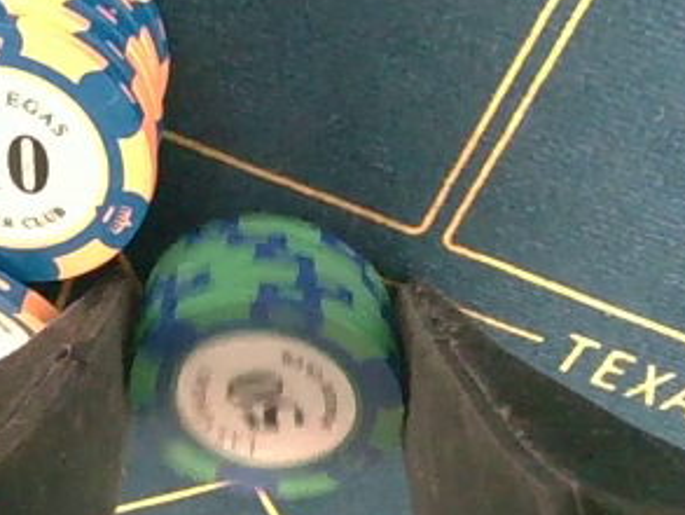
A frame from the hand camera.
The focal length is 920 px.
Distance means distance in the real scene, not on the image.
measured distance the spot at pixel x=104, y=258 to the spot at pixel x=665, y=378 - 9.5 cm
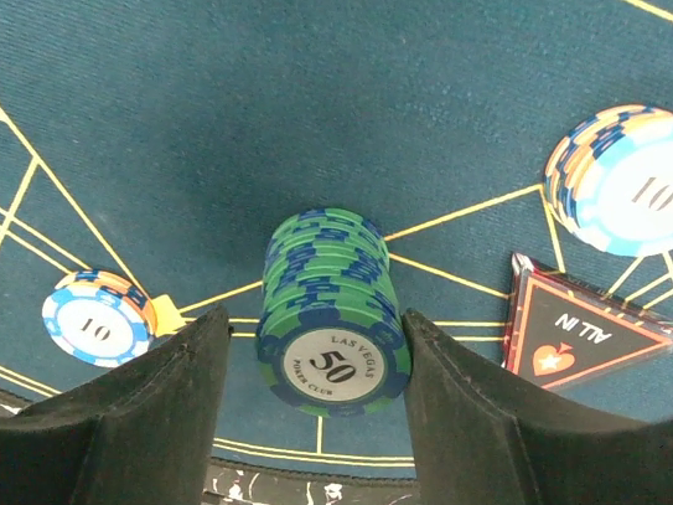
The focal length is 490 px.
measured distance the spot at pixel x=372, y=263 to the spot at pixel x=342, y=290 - 2.0 cm
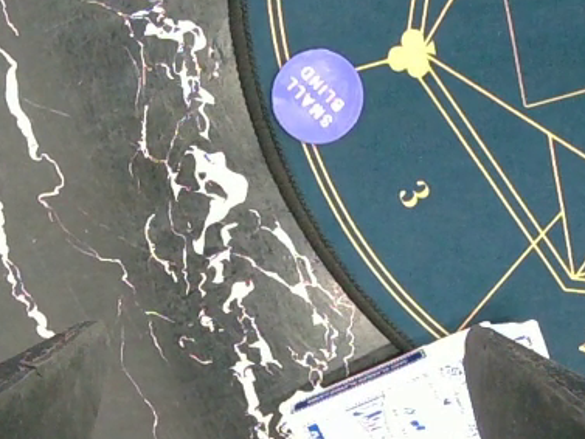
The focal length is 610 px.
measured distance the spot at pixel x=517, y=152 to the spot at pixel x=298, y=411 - 19.0 cm
